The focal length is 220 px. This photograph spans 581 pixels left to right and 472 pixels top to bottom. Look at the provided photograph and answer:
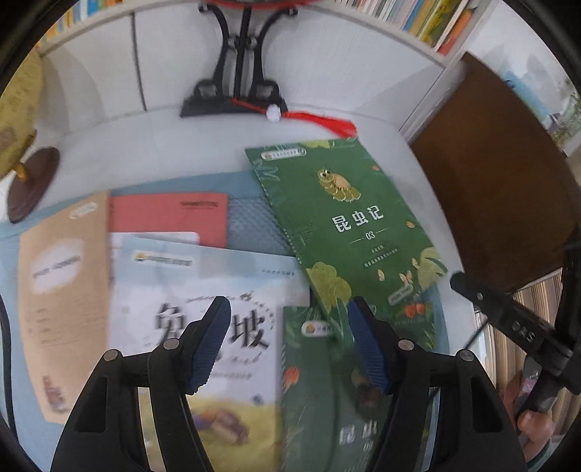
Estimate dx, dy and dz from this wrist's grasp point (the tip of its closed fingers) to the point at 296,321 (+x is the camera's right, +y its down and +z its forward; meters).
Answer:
(0.008, 0.025, 0.032)

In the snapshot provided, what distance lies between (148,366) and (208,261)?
11.3cm

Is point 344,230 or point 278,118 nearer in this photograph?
point 344,230

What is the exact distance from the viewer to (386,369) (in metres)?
0.062

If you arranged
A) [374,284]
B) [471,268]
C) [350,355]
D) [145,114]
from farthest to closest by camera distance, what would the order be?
1. [471,268]
2. [145,114]
3. [374,284]
4. [350,355]

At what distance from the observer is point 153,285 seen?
148 millimetres

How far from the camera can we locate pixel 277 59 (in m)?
0.229

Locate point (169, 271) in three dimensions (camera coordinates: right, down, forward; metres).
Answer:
(-0.091, 0.022, 0.156)

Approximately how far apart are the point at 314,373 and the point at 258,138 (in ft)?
0.840

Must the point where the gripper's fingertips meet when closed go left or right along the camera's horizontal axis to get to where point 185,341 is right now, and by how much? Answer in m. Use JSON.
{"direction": "left", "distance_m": 0.039}

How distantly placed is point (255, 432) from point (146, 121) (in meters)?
0.374

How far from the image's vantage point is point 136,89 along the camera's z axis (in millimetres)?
205

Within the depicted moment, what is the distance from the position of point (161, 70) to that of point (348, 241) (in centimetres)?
31.9

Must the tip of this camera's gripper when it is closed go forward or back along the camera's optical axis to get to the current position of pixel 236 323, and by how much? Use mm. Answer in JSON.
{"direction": "forward", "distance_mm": 23}

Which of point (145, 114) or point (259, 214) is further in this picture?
point (145, 114)

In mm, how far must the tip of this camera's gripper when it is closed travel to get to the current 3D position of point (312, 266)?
58

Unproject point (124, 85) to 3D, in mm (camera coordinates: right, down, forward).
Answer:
(-226, -218, 190)

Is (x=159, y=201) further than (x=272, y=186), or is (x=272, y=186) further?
(x=272, y=186)

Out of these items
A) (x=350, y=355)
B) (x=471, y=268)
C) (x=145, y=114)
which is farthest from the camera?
(x=471, y=268)

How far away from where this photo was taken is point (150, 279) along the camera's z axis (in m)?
0.149

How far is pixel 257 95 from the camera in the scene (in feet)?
0.871

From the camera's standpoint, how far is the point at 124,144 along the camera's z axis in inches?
8.32

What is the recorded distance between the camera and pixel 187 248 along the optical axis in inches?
6.57

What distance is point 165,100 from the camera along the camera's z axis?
0.794 feet

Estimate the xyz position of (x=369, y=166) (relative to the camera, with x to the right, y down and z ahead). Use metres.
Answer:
(0.105, -0.097, 0.261)

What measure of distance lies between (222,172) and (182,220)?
0.068 metres

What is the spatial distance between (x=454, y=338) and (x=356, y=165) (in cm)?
24.8
